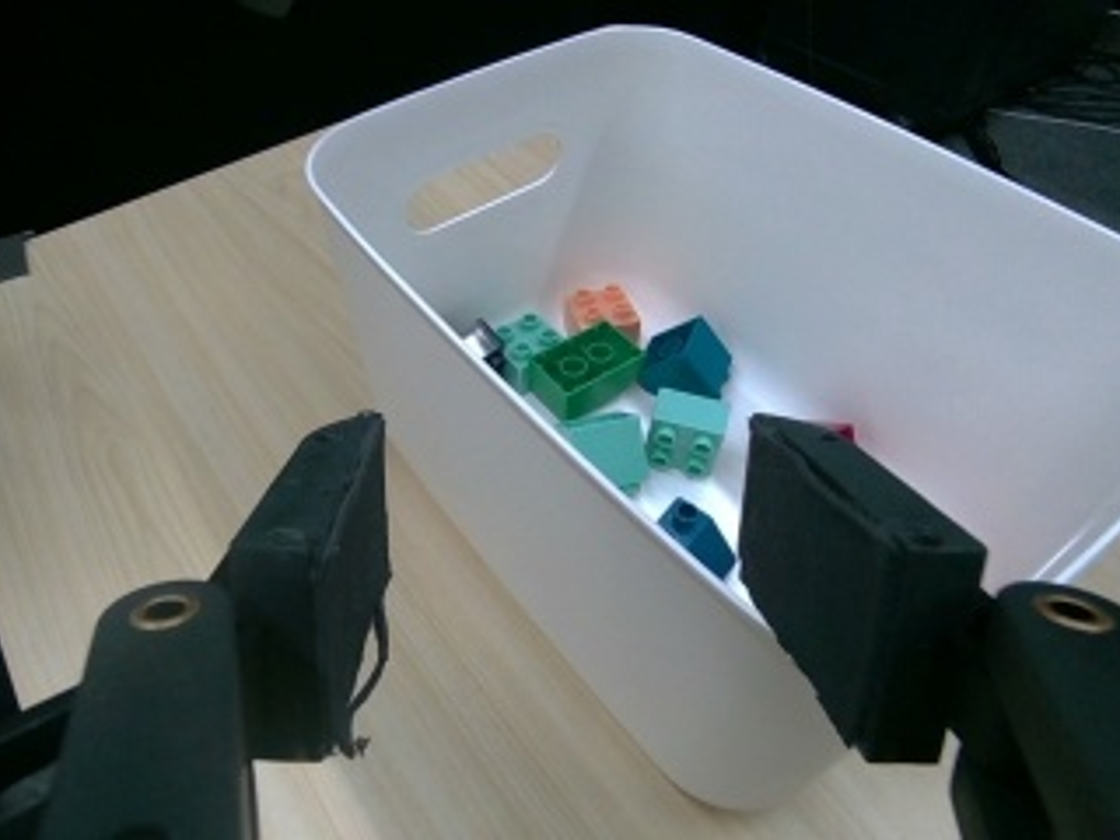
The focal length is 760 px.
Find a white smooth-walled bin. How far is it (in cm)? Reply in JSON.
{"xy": [929, 309], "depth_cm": 28.5}
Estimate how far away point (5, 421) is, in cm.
38.8
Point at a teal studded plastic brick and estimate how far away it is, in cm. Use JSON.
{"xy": [687, 421], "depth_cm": 32.8}
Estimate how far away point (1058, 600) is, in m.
0.07
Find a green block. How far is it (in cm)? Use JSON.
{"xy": [607, 435], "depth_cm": 32.8}
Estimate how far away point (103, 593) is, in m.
0.33
